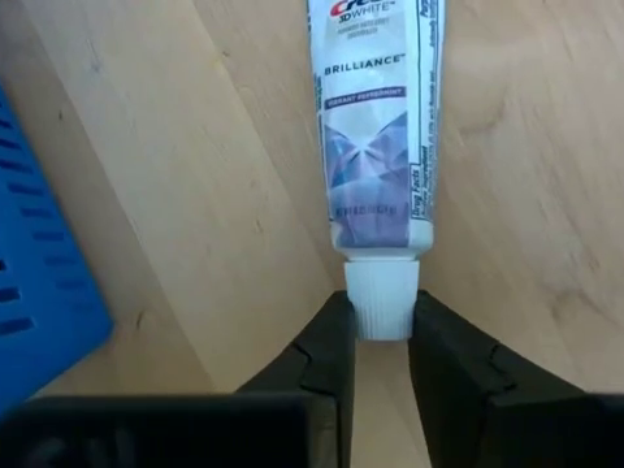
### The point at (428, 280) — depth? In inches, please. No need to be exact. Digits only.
4

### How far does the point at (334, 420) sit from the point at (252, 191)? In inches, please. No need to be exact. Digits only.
3

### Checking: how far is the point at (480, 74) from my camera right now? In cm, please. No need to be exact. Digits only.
10

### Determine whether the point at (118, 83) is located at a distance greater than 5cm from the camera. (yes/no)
Yes.

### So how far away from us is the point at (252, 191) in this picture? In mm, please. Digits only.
120

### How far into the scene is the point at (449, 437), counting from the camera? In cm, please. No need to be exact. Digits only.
7

